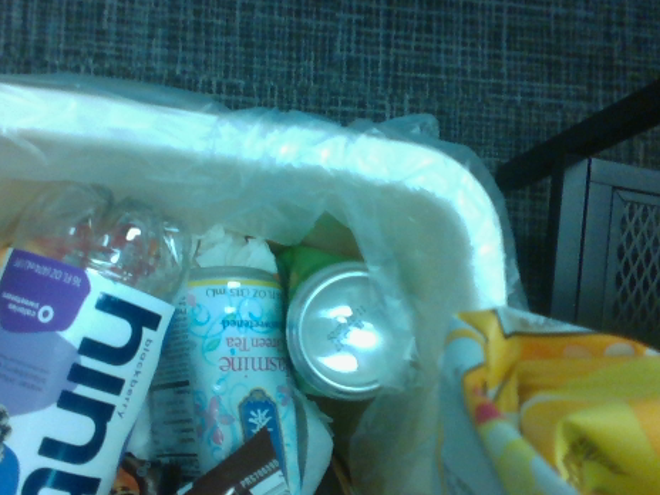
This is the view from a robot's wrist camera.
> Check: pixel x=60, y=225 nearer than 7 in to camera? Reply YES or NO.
NO
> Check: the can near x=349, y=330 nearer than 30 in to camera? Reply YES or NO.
YES
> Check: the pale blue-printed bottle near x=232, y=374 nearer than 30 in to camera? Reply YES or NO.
YES
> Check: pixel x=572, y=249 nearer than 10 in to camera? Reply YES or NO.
NO
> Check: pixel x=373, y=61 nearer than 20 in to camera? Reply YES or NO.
NO
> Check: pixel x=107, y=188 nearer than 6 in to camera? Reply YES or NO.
NO
